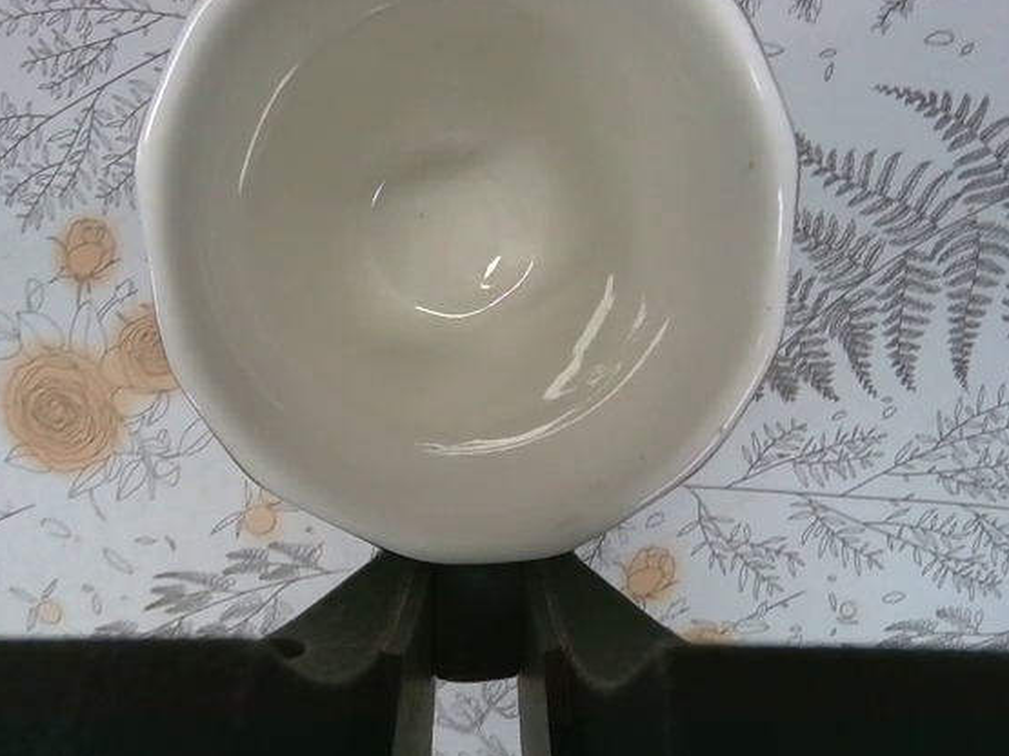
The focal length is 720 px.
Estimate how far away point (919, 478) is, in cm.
24.5
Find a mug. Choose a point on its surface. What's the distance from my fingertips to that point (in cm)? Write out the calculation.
Where the fingertips would meet: at (481, 516), depth ≈ 14.9 cm
Mug: at (469, 220), depth ≈ 11.6 cm
Ahead = object depth − fingertip depth = 11.6 − 14.9 = -3.3 cm
Right of the fingertips ≈ -0.2 cm
Down from the fingertips ≈ -5.2 cm
Straight-line distance = √(ahead² + right² + down²) = √((-3.3)² + (-0.2)² + (-5.2)²) = 6.2 cm
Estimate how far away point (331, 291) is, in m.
0.11
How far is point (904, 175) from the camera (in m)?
0.23
